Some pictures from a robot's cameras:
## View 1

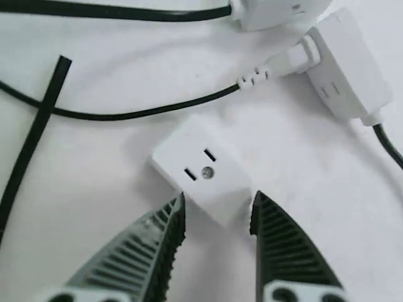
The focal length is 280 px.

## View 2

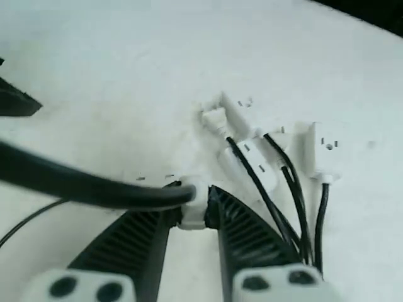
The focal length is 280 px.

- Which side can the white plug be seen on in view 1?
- Right
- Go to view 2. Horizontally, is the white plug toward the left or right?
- Right
